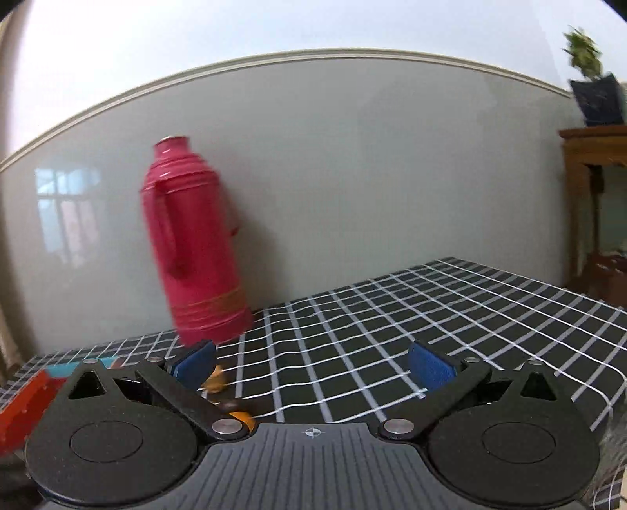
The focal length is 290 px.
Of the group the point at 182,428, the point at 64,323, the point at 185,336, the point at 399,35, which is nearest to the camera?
the point at 182,428

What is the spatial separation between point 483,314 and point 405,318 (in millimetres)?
122

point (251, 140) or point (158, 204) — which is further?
point (251, 140)

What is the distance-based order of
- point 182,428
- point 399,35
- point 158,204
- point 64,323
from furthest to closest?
point 399,35, point 64,323, point 158,204, point 182,428

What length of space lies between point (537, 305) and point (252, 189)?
555 millimetres

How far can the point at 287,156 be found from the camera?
570 millimetres

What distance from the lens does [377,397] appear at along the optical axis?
0.882 feet

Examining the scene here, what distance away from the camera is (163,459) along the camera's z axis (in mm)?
42

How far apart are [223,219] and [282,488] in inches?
18.71

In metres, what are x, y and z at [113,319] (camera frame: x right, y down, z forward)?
(-0.455, 0.108, 0.551)

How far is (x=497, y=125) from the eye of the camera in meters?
0.652

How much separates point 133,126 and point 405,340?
26.19 inches

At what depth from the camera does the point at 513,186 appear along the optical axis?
69.4 centimetres

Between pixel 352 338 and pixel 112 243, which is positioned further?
pixel 112 243

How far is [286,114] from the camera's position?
0.553 meters

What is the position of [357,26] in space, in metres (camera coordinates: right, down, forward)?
(0.114, -0.626, 0.545)

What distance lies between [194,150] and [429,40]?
2.291ft

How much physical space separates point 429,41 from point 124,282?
0.996m

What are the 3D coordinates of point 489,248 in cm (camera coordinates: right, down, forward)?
(49.2, -6.4, 70.6)

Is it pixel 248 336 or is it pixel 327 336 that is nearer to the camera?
pixel 327 336

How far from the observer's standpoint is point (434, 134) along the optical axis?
0.621 m

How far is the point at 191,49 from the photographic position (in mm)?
487

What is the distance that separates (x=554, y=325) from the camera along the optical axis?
0.914 ft
